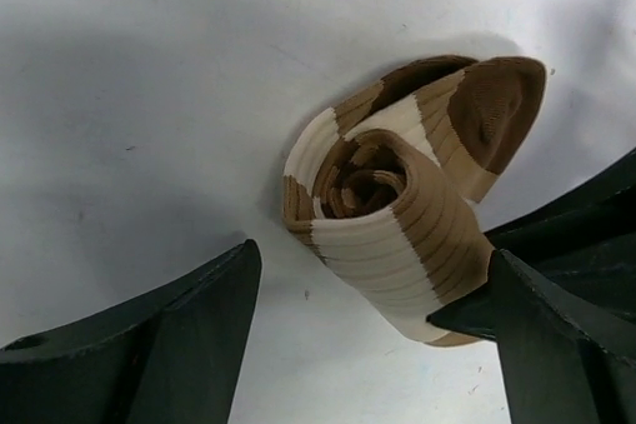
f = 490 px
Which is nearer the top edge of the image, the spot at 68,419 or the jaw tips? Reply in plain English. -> The jaw tips are closer to the top edge than the spot at 68,419.
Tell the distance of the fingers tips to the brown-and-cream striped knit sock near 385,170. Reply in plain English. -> Measured at the fingertips, my distance to the brown-and-cream striped knit sock near 385,170 is 2.7 centimetres.
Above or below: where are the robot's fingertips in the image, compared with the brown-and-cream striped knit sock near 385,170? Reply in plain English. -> The robot's fingertips appear below the brown-and-cream striped knit sock near 385,170 in the image.
